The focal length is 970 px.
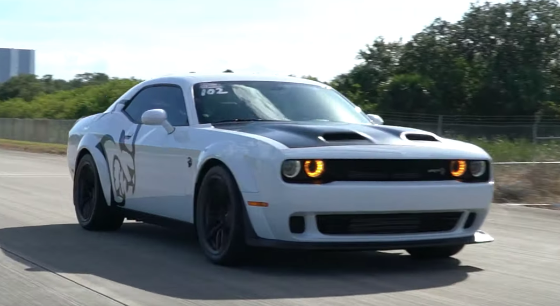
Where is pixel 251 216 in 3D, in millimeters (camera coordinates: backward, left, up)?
(-6687, 197, -439)

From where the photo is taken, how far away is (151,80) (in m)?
9.03

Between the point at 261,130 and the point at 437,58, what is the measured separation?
47.5 m

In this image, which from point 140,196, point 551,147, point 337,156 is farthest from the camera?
point 551,147

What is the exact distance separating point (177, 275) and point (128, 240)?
6.88ft

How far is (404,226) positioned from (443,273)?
1.85ft

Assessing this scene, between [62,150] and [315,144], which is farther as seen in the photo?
[62,150]

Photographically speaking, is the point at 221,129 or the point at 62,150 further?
the point at 62,150

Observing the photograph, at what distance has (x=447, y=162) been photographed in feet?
22.6

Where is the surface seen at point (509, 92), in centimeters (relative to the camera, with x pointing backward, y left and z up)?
(-4773, -1128, 296)

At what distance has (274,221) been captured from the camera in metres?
6.56

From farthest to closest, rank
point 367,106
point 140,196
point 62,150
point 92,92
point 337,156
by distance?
point 92,92 → point 367,106 → point 62,150 → point 140,196 → point 337,156

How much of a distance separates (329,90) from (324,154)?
88.9 inches

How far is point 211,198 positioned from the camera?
23.6 ft

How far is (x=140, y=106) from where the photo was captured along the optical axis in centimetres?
900

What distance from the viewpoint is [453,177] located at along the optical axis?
695 centimetres

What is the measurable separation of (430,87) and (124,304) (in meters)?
42.5

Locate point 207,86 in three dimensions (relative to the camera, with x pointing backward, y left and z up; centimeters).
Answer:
(-812, 60, 55)

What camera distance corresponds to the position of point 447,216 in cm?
694

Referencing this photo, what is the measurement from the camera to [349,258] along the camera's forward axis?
7.70 meters

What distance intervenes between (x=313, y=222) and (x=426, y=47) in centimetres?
4933

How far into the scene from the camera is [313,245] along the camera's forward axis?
21.6 ft

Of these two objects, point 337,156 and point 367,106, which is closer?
point 337,156
